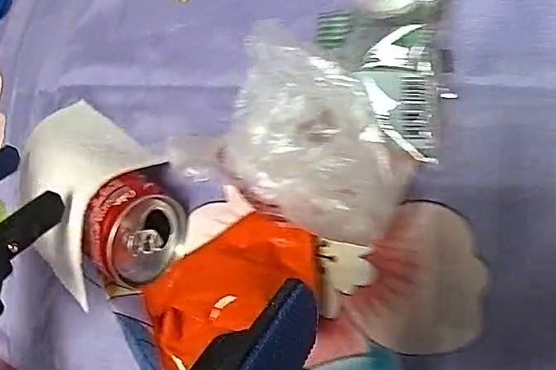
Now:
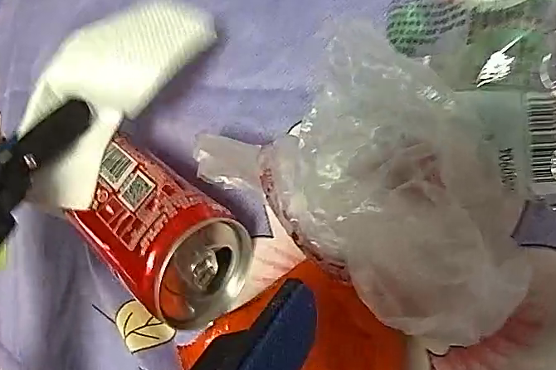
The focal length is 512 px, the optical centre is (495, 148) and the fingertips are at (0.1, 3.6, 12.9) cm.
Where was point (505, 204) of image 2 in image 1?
[395, 168]
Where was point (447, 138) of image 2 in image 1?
[337, 104]
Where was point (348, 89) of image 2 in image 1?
[267, 71]
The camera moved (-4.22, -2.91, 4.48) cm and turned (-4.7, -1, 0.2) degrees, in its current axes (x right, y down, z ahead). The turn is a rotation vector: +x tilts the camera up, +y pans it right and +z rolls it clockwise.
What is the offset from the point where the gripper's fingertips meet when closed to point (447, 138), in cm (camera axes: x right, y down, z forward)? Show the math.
In image 1: (337, 104)
Lens distortion: too large to triangulate
Estimated depth ≈ 14.0 cm
Right of the camera = (x - centre x) * depth / focal length = (447 - 495) * 14.0 / 512 = -1.3 cm
Down from the camera = (y - centre y) * depth / focal length = (138 - 148) * 14.0 / 512 = -0.3 cm
Offset = (right, down, depth) - fingertips = (-1.3, -0.3, 14.0) - (0.1, 3.6, 12.9) = (-1.4, -3.9, 1.1) cm
Between the fingers? no
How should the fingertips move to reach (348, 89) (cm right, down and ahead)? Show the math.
In image 1: (267, 71)
Lens distortion: too large to triangulate
Estimated depth ≈ 13.7 cm
Right of the camera ≈ -4.1 cm
Down from the camera ≈ -1.6 cm
Offset = (right, down, depth) - fingertips = (-4.1, -1.6, 13.7) - (0.1, 3.6, 12.9) = (-4.2, -5.2, 0.8) cm
Between the fingers? no
